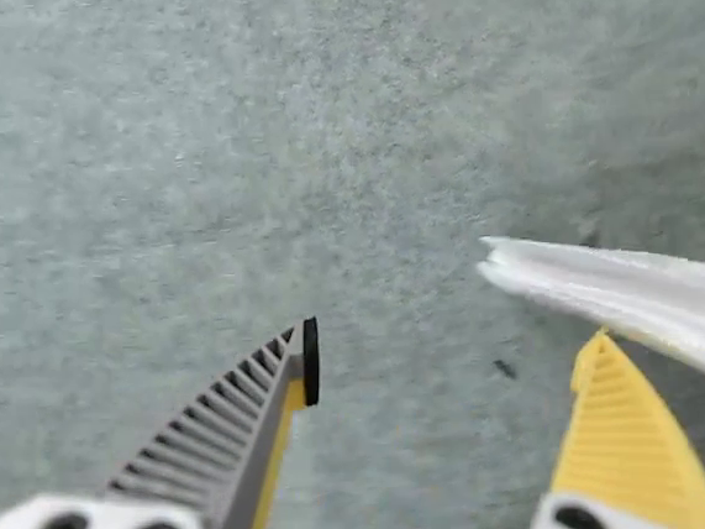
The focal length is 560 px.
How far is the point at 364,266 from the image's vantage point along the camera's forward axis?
32.6 centimetres

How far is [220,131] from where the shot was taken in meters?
0.36

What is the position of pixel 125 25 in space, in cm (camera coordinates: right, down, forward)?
(-15.8, -16.6, 38.1)

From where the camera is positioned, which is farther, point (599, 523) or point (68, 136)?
point (68, 136)

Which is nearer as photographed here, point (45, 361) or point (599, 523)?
point (599, 523)

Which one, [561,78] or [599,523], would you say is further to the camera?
[561,78]

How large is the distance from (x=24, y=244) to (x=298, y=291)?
7.38 inches

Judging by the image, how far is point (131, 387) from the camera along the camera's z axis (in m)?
0.33

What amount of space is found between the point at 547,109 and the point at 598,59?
4.2cm

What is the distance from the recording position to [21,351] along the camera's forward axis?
0.35 meters

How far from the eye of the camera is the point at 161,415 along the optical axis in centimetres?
32.9

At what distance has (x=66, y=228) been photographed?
0.36 meters

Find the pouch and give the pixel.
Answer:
(624, 292)

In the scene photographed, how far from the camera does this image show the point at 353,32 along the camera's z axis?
0.35 meters

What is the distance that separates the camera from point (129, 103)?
0.37m

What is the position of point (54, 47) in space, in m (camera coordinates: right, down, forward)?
(-0.210, -0.153, 0.386)

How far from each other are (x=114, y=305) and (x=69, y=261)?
44 mm
